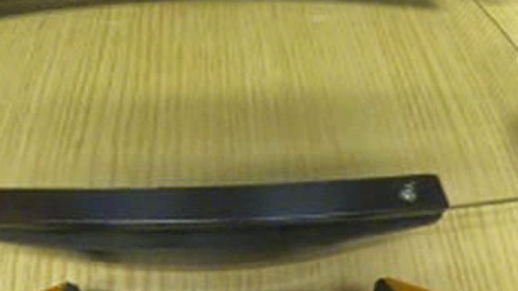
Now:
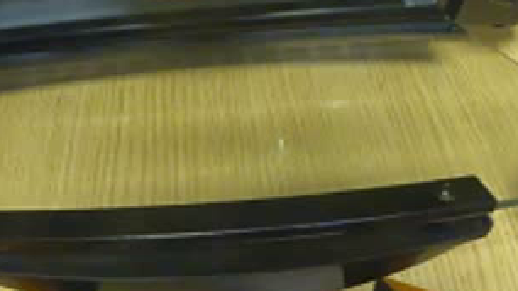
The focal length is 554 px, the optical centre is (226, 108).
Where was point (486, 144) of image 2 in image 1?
[483, 84]
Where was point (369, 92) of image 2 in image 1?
[363, 30]
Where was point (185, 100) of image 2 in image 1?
[174, 29]
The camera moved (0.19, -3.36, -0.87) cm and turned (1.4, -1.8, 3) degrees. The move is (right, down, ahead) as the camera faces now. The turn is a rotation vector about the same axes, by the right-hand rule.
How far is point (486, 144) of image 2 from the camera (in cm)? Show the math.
Same point in image 1: (483, 84)
Lens distortion: too large to triangulate
Depth by eye ≈ 25.4 cm
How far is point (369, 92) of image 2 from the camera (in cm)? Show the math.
Same point in image 1: (363, 30)
Lens distortion: too large to triangulate
Depth by eye ≈ 28.3 cm
